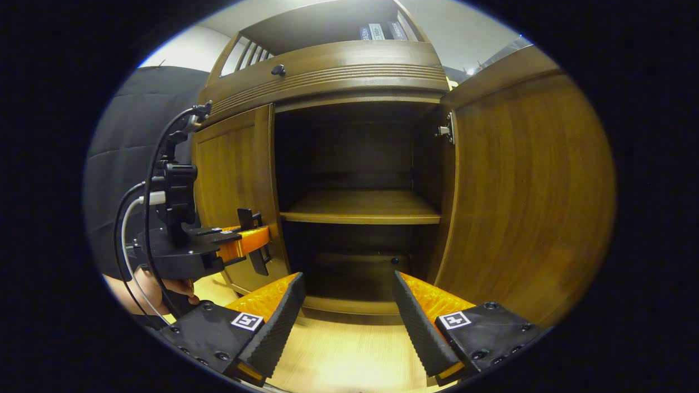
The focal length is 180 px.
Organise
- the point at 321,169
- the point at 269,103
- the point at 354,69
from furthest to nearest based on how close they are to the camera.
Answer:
the point at 321,169 > the point at 269,103 > the point at 354,69

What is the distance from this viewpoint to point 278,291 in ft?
0.35

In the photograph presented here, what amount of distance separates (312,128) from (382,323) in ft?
2.50

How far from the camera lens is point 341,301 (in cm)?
40.7

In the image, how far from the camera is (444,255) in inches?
9.80

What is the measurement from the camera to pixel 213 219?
1.074 feet

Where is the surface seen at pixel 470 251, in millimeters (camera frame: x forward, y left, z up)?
(178, -152, -78)

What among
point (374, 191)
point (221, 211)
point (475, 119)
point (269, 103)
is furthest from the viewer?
point (374, 191)

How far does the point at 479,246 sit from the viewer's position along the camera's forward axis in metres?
0.16

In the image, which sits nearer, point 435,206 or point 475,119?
point 475,119

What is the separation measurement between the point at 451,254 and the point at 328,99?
13.27 inches

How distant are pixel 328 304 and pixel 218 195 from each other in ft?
1.35

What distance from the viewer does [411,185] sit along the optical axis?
59.2cm

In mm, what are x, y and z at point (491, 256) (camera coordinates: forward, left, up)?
(132, -148, -69)

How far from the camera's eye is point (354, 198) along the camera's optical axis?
446 mm

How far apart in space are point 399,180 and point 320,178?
28.2 centimetres

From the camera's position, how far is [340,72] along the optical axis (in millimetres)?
225

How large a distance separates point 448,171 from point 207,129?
18.66 inches

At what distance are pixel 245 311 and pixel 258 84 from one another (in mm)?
385

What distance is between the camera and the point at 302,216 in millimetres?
316

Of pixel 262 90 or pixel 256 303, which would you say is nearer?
pixel 256 303

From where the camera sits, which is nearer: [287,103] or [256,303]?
[256,303]

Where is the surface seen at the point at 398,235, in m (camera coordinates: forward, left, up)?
(0.648, -0.186, -0.166)
